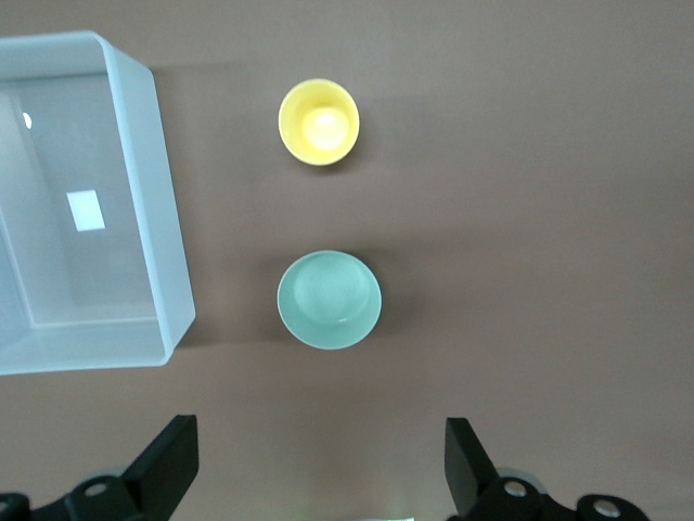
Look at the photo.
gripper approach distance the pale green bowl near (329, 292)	364 millimeters
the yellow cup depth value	463 millimeters
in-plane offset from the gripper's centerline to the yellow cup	Left by 25 millimeters and up by 201 millimeters
